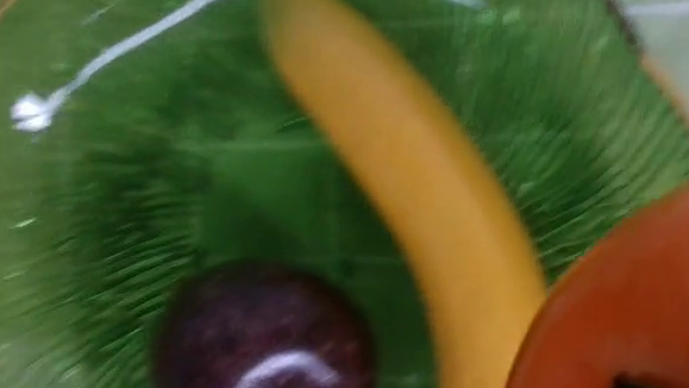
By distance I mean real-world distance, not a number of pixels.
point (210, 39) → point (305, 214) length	2.6 in.
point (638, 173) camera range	12.3 in.
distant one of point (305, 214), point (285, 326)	Point (305, 214).
